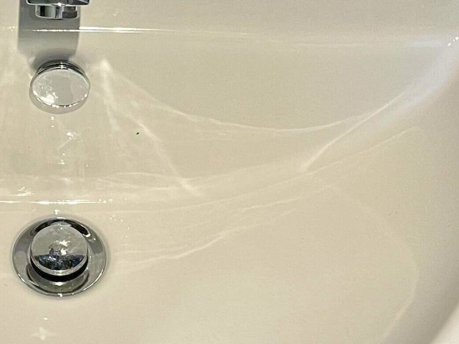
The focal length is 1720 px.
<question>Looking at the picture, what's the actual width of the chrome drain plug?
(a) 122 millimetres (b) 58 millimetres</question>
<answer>(b)</answer>
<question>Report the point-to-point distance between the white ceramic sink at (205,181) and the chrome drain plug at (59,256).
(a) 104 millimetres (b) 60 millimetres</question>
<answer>(a)</answer>
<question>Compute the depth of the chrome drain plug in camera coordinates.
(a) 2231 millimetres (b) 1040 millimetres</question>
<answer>(b)</answer>
